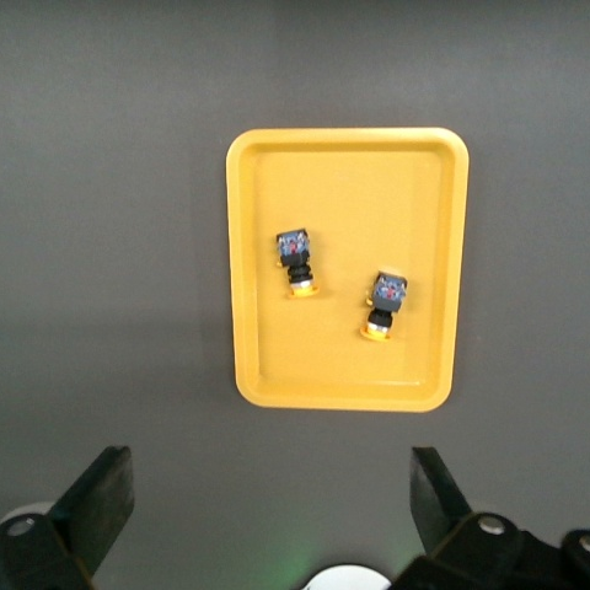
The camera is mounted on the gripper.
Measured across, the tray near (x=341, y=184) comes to 26.6cm.
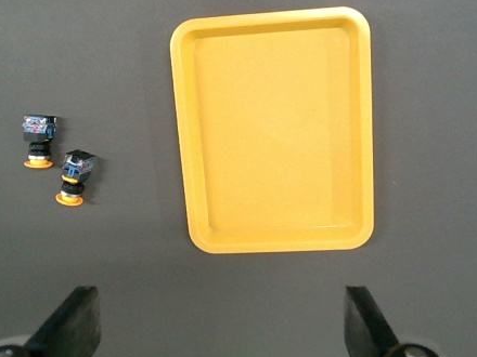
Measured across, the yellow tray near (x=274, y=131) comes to 26.6cm.
